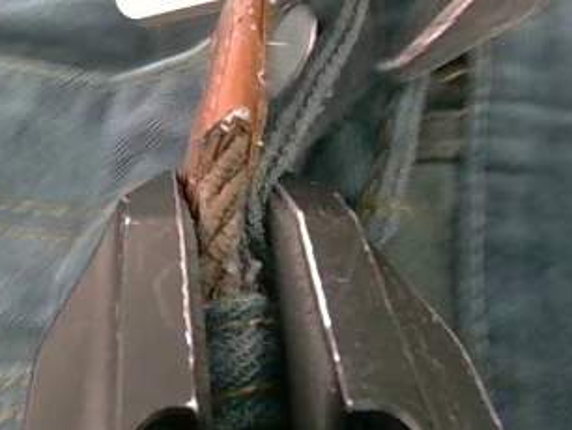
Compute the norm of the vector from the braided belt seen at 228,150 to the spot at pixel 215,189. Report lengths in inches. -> 0.2
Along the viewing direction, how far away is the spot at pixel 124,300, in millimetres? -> 65
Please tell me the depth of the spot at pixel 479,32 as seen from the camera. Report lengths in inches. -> 4.1
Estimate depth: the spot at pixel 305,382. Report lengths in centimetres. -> 6.7
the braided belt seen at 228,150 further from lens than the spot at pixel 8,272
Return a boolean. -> false
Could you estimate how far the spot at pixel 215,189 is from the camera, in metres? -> 0.080
